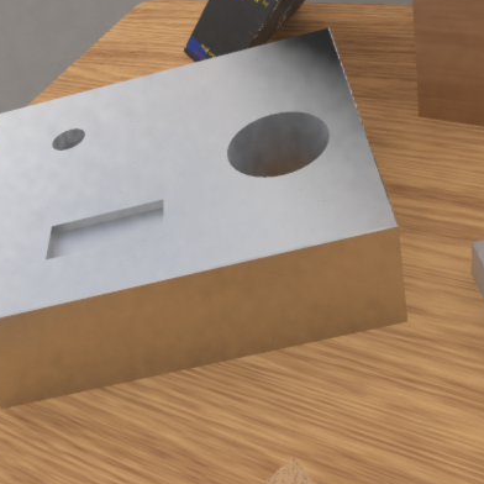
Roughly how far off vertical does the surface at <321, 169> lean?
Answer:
roughly 90 degrees
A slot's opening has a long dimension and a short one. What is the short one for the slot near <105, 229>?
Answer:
roughly 2 cm
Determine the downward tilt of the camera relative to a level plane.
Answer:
roughly 42 degrees
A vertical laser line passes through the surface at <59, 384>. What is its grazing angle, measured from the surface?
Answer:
roughly 0 degrees
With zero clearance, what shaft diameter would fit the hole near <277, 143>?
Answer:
roughly 4 cm
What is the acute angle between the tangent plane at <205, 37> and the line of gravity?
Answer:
roughly 0 degrees
